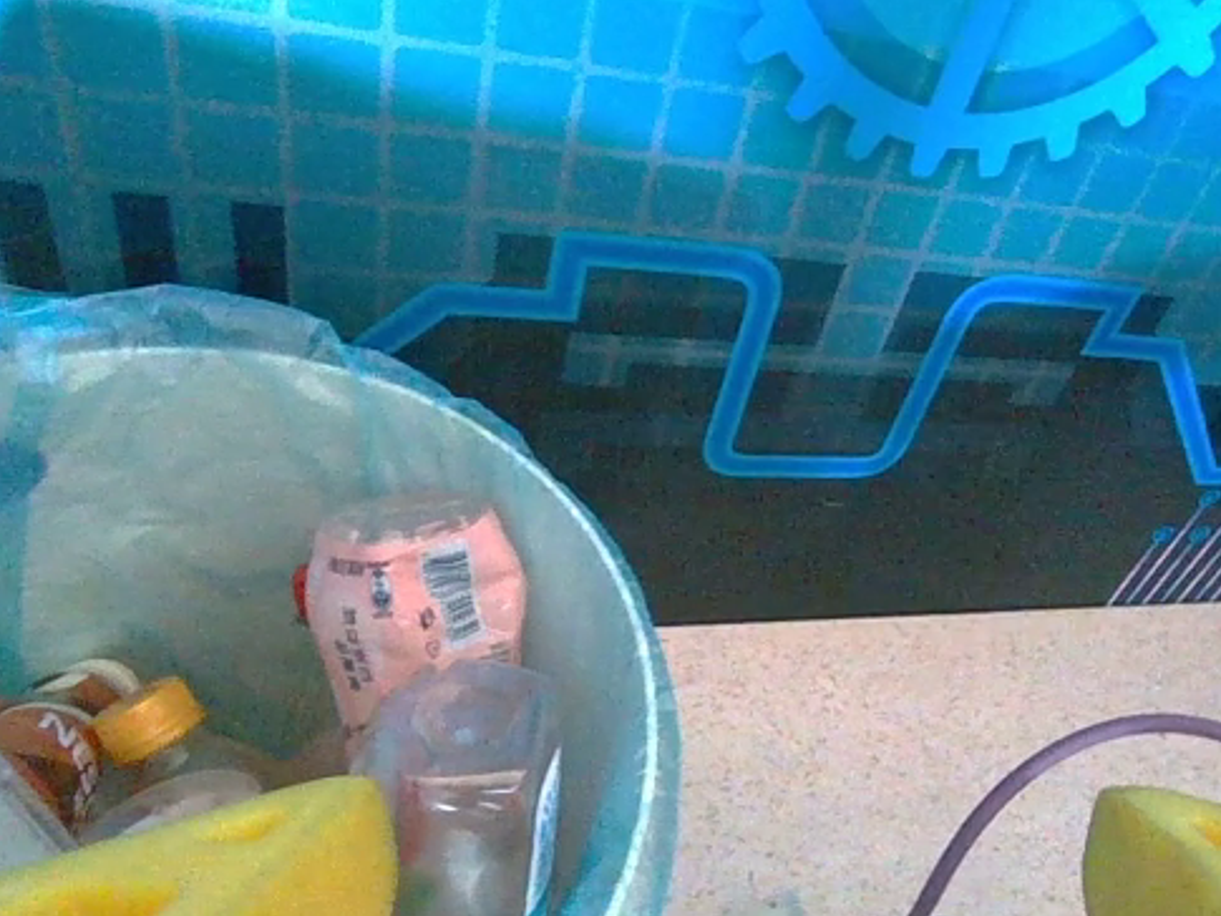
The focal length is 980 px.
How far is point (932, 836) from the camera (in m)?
0.607
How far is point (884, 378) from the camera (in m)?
0.561
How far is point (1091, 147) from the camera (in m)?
0.481
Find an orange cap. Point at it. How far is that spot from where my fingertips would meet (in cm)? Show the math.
Where the fingertips would meet: at (735, 836), depth ≈ 9.3 cm
Orange cap: at (137, 728), depth ≈ 31.7 cm
Ahead = object depth - fingertip depth = 31.7 - 9.3 = 22.4 cm
Right of the fingertips ≈ -19.2 cm
Down from the fingertips ≈ 4.8 cm
Total distance = √(ahead² + right² + down²) = √(22.4² + (-19.2)² + 4.8²) = 29.9 cm
